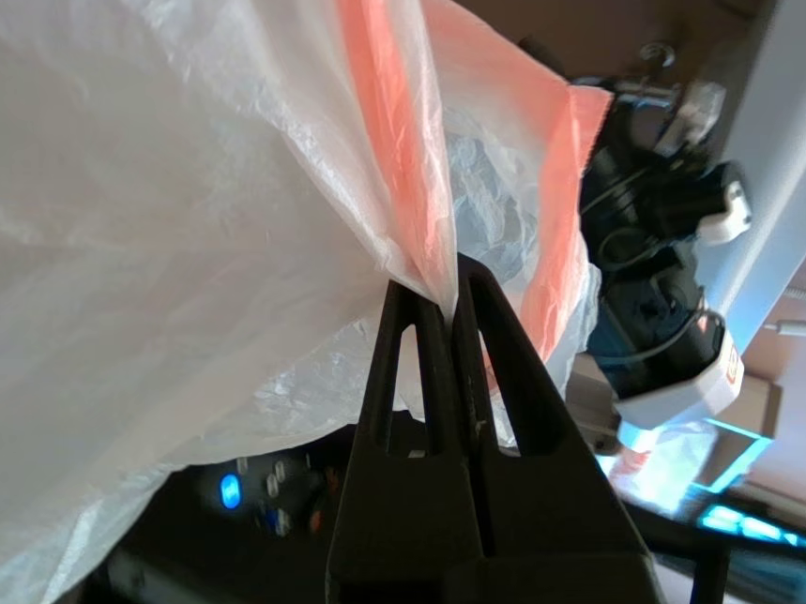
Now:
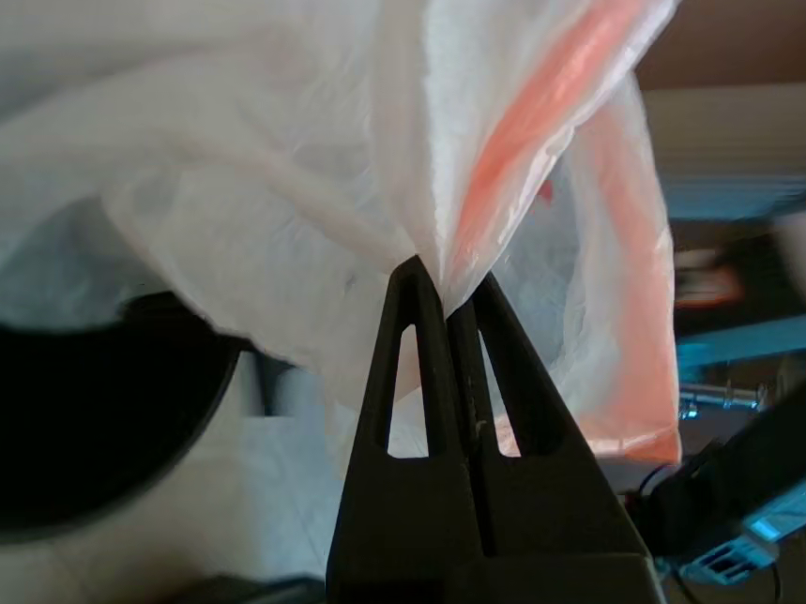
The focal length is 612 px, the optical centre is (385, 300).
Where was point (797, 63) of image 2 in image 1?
out of view
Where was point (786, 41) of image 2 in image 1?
out of view
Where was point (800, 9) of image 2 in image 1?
out of view
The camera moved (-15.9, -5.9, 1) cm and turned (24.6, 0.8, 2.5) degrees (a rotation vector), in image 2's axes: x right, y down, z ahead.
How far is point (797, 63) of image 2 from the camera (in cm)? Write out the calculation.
Match in image 1: out of view, so can't triangulate
Depth ≈ 83.4 cm
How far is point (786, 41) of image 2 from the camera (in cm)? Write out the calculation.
Match in image 1: out of view, so can't triangulate
Depth ≈ 82.5 cm
